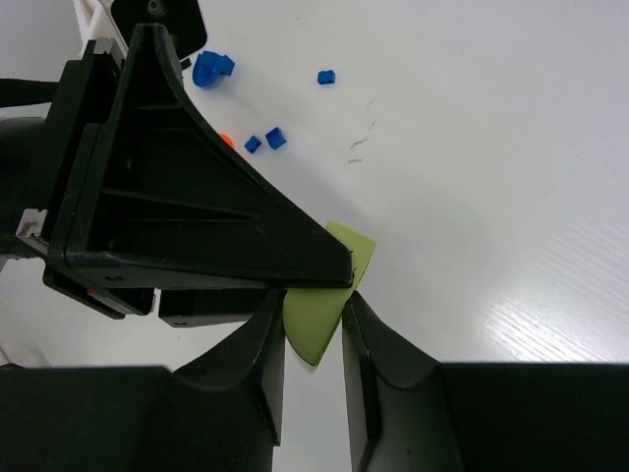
[INFO] true distance the spot at 517,333 to the spot at 561,29: 25 cm
[INFO] direct distance the spot at 440,265–the spot at 354,50: 22 cm
[INFO] depth to the spot at 273,344: 10 cm
[INFO] the spot at 151,351 distance from viewpoint: 42 cm
[INFO] the spot at 167,353 camera distance: 41 cm
[INFO] depth reading for the spot at 354,50: 37 cm
[INFO] est. distance the spot at 273,344 to the spot at 167,353: 36 cm
[INFO] depth reading for the spot at 440,265: 32 cm
